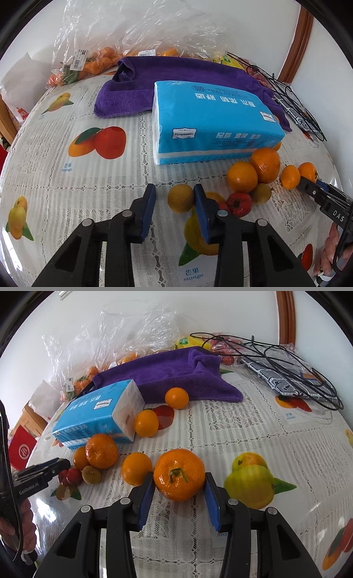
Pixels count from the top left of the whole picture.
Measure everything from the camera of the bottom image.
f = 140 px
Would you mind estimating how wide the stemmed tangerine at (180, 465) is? To fit around the stemmed tangerine at (180, 465), the fingers should spread 4 cm.
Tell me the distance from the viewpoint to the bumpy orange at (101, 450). The distance from the camera to the bumpy orange at (101, 450) comes out to 13 cm.
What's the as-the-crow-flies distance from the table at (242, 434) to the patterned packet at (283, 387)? The Euclidean distance from the table at (242, 434) to the patterned packet at (283, 387) measures 13 cm.
